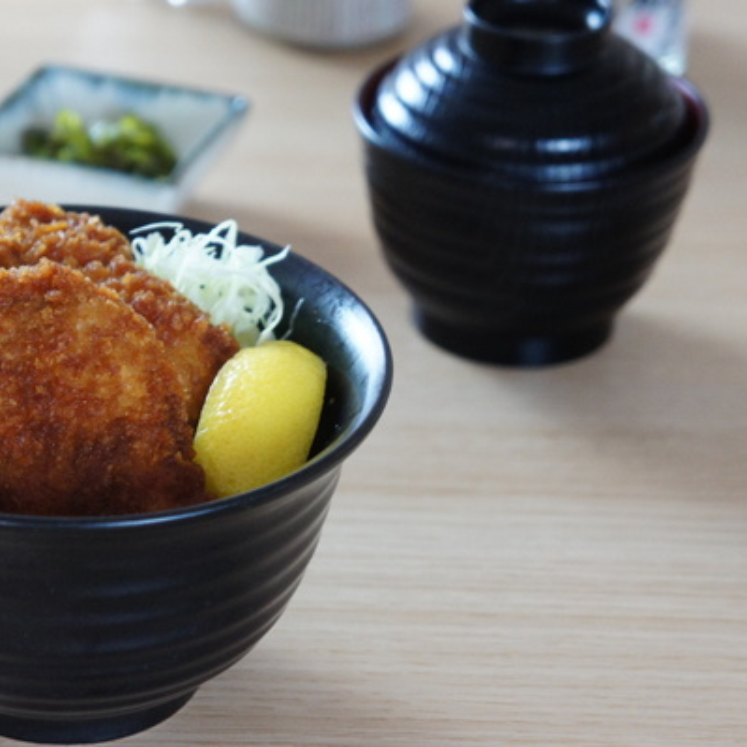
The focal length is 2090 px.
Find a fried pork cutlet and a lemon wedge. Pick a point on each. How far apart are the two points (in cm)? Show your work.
Fried pork cutlet: at (45, 395), depth ≈ 41.6 cm
Lemon wedge: at (259, 416), depth ≈ 43.1 cm
Offset across the image ≈ 4.3 cm
Depth offset = 43.1 - 41.6 = 1.5 cm
Distance = √(offset across the image² + depth offset²) = √(4.3² + 1.5²) = 4.6 cm
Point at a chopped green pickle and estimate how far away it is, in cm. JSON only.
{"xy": [103, 145], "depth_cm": 67.9}
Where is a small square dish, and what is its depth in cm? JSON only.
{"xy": [96, 102], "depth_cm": 71.7}
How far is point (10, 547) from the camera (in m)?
0.388
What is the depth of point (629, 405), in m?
0.569
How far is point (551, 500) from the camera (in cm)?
52.7
